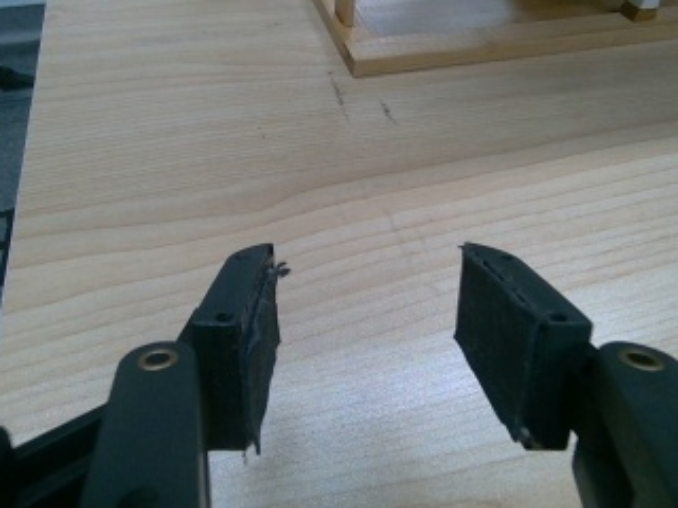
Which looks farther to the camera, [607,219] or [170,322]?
[607,219]

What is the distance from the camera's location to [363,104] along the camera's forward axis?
9.21 inches

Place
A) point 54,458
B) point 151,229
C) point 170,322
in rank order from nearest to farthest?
1. point 54,458
2. point 170,322
3. point 151,229

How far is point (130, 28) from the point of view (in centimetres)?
26.2

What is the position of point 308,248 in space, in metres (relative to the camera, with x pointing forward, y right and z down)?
(0.180, -0.012, -0.002)

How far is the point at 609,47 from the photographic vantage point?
280mm

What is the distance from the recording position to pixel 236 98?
231 millimetres

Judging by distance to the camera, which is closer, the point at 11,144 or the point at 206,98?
the point at 206,98

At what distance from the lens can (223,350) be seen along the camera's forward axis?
72mm

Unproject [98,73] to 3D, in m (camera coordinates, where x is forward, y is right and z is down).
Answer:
(0.236, -0.127, -0.096)

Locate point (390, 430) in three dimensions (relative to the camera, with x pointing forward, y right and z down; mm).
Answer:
(142, 16, 55)

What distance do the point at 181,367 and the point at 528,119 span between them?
0.731 ft

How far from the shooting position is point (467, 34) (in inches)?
10.26

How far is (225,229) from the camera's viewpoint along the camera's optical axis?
183 millimetres

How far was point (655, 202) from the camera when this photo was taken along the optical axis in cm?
20.7

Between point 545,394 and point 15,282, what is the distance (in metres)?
0.175

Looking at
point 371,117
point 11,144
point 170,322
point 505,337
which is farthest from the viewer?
point 11,144

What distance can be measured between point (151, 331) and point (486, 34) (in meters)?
0.236

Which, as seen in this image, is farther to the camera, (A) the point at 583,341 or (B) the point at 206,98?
(B) the point at 206,98

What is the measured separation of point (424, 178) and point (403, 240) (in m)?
0.037

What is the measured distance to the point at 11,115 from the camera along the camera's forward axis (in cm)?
111.7

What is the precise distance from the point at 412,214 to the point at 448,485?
102 millimetres

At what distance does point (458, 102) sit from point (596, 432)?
201 mm
